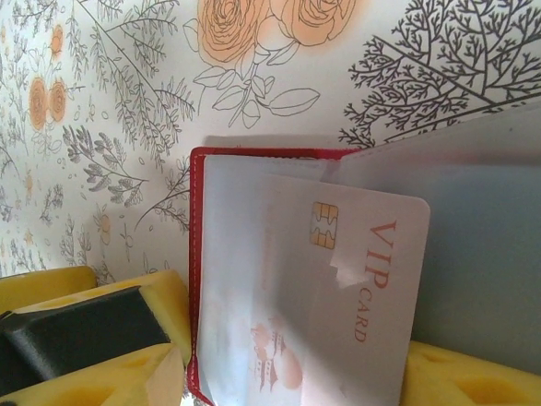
What horizontal-and-vertical displacement aligns the gripper with the white floral-print table cover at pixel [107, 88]? Measure in millimetres.
96 mm to the left, 55 mm up
how much further forward from fingertips to the white floral-print table cover
Measure in millimetres.
142 mm
